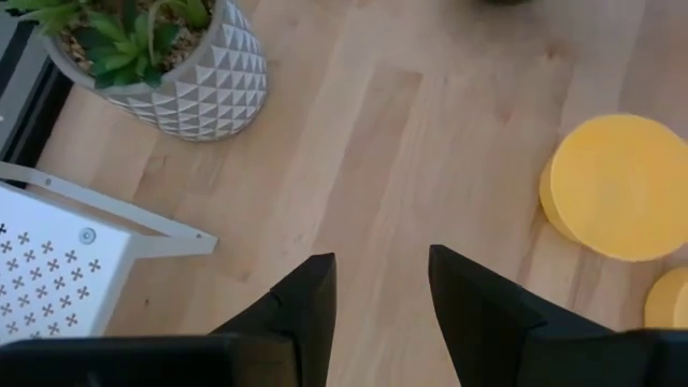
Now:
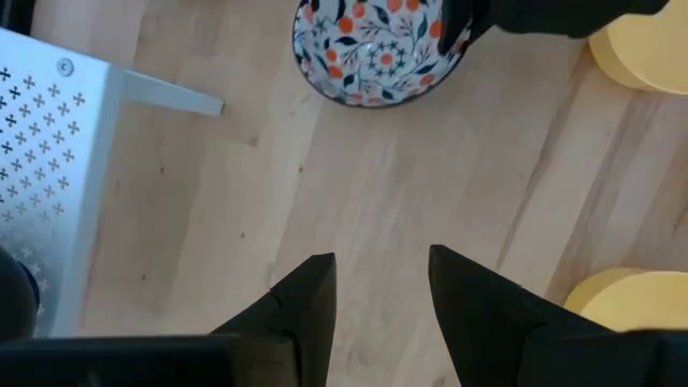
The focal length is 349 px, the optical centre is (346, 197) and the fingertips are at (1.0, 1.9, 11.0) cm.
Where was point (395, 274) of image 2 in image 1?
out of view
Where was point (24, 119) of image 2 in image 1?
[32, 282]
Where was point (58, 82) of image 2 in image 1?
[77, 249]
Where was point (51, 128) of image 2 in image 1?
[59, 292]
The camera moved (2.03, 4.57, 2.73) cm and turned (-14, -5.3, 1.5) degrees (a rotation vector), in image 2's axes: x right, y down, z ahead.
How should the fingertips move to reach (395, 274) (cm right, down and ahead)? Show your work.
Same point in image 1: out of view, so can't triangulate
Depth by eye ≈ 31.2 cm
Right of the camera = (x - centre x) · depth / focal length = (395 - 346) · 31.2 / 349 = 4.4 cm
Down from the camera = (y - centre y) · depth / focal length = (274 - 197) · 31.2 / 349 = 6.9 cm
Offset = (right, down, depth) - fingertips = (4.4, 6.9, 31.2) - (1.0, 1.9, 11.0) = (3.4, 5.0, 20.2) cm
Between the fingers? no
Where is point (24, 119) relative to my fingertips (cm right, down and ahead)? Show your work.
Same point in image 1: (32, 282)
Lens distortion: small
Without the rotation = (32, 282) rotated by (14, 5.3, -1.5) degrees = (95, 199)
Disparity in y = 199 - 119 = 80 px
Pixels from centre = 199 - 197 = 2 px
Depth = (focal length · move down - pixels from centre · move ahead) / disparity = (349 · 4.57 - 2 · 2.73) / 80 = (1594.93 - 5.46) / 80 = 1589.47 / 80 = 19.9 cm
Right of the camera ≈ -18.7 cm
Down from the camera ≈ -4.5 cm
Offset = (right, down, depth) - fingertips = (-18.7, -4.5, 19.9) - (1.0, 1.9, 11.0) = (-19.7, -6.4, 8.9) cm
Between the fingers? no
